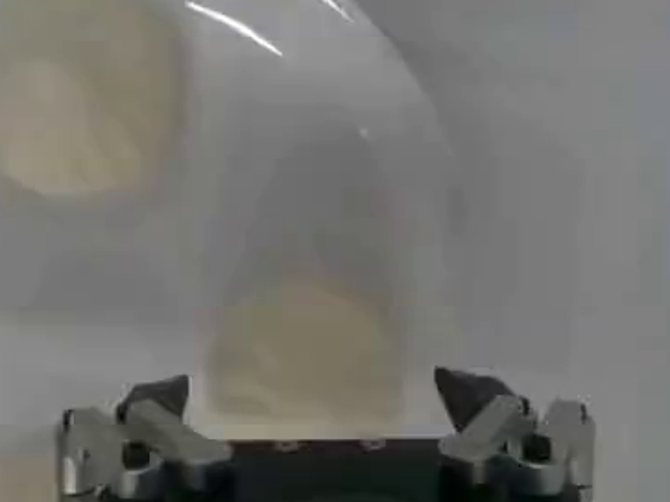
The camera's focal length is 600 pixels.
sensor-to-surface at (111,154) distance ... 0.233 meters.
nearest to cam (the surface at (475,294)|the surface at (176,17)) ... The surface at (176,17).
estimated 3D distance, the surface at (325,331) to the surface at (344,331) ... 0.008 meters.
